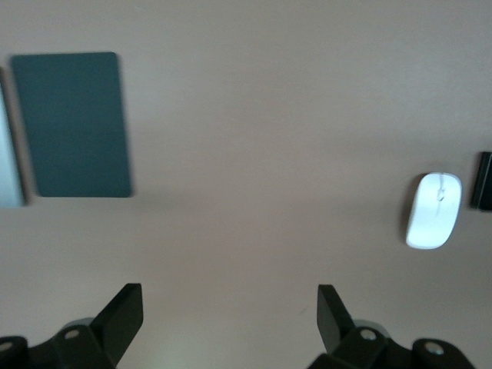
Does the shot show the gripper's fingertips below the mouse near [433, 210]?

Yes.

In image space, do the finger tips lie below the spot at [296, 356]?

No.

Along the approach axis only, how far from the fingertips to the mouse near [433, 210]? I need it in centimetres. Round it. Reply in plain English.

In the pointing direction, the distance still to close between the jaws and the mouse near [433, 210] is 24 cm.

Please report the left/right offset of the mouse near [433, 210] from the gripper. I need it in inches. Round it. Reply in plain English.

The off-center distance of the mouse near [433, 210] from the gripper centerline is 10 in to the right.

